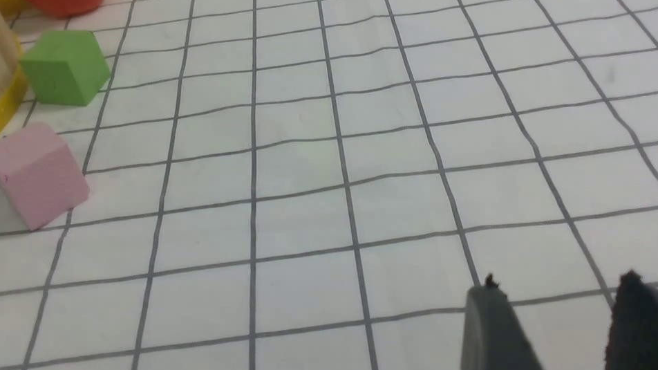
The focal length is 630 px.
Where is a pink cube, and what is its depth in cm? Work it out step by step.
Position in the image: (34, 168)
Opposite edges: (13, 134), (62, 213)
Size in the image = sqrt((62 - 13)^2 + (213 - 134)^2) = 93 px
True size ≈ 4.6 cm
Distance = focal length * true size / size in the image = 630 * 4.6 / 93 = 31.2 cm
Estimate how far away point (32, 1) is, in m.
0.47
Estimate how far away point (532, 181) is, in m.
0.30
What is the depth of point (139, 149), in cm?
35.6
